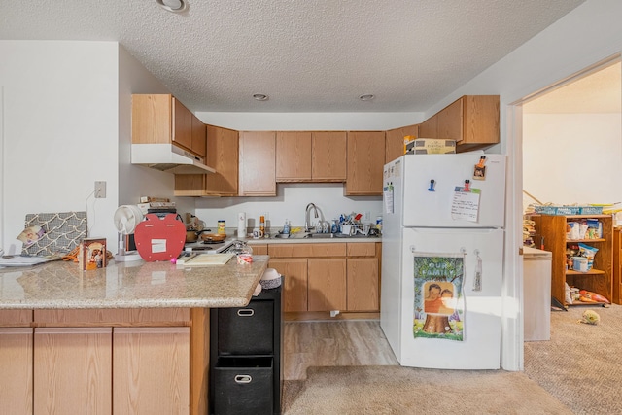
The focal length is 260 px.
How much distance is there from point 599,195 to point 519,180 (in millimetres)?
2573

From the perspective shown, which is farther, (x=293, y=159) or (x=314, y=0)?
(x=293, y=159)

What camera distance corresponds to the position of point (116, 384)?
3.67 feet

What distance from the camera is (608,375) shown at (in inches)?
73.1

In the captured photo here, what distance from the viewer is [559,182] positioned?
332 cm

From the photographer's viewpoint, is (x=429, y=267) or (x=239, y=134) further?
(x=239, y=134)

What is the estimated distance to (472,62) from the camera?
2.05 metres

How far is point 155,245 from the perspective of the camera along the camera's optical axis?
149cm

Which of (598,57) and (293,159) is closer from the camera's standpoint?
(598,57)

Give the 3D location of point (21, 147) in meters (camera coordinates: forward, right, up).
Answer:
(1.75, -1.94, 0.41)

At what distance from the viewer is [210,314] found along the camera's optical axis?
1389 mm

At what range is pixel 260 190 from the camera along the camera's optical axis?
116 inches

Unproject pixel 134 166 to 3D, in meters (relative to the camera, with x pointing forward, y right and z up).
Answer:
(2.00, -1.36, 0.31)

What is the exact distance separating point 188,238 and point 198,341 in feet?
5.33

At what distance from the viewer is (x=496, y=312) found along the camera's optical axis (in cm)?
188

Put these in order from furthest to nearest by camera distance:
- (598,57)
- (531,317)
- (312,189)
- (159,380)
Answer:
(312,189) > (531,317) > (598,57) > (159,380)

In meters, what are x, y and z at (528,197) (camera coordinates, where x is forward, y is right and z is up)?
(3.36, 2.80, 0.13)

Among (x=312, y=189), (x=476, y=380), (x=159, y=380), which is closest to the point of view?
(x=159, y=380)

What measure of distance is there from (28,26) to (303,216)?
2641 mm

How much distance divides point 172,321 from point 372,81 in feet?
7.73

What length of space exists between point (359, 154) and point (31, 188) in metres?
2.75

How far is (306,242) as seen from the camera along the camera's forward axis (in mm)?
2695

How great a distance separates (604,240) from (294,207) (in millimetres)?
3695
